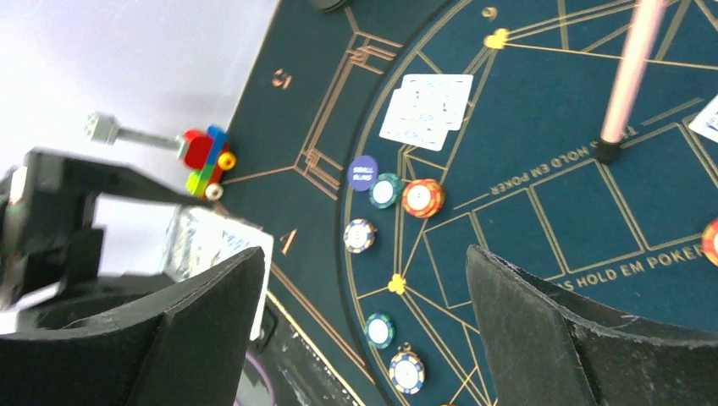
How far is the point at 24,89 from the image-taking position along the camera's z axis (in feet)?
1.72

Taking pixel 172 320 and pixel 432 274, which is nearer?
pixel 172 320

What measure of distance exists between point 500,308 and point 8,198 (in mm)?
266

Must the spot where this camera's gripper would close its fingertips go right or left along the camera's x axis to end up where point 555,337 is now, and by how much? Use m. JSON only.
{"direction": "right", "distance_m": 0.043}

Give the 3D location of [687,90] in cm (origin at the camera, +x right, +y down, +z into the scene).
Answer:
(26.1, -9.6, 29.4)

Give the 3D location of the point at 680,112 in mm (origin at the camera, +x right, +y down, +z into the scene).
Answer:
(256, -78, 295)

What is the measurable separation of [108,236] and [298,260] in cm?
43.4

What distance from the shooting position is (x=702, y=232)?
0.28 meters

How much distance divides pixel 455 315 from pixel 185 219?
28.0 centimetres

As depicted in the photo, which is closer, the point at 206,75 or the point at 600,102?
the point at 600,102

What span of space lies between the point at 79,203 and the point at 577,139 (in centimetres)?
40.4

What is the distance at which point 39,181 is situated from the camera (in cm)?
20.8

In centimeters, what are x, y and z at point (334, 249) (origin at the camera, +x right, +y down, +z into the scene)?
(-4.2, 5.6, 50.7)

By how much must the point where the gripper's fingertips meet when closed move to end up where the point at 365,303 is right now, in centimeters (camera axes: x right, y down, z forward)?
(0.1, 9.4, 31.6)

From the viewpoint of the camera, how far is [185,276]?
0.29 metres

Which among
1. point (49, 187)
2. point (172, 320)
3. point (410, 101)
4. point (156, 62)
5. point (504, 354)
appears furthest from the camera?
point (156, 62)

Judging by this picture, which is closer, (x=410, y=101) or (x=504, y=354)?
(x=504, y=354)

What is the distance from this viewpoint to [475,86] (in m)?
0.40

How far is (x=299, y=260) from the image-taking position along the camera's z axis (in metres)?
0.55

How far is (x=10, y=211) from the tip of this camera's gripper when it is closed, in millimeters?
210

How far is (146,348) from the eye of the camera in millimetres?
68

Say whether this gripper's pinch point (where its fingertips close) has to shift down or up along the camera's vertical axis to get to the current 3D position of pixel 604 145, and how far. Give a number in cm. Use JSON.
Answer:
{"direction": "up", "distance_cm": 7.8}

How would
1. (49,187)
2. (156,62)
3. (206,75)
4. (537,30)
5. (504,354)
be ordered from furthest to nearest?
(206,75), (156,62), (537,30), (49,187), (504,354)

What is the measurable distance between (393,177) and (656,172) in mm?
256

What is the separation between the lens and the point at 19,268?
0.21 metres

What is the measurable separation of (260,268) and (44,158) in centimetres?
16.5

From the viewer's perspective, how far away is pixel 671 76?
0.30 m
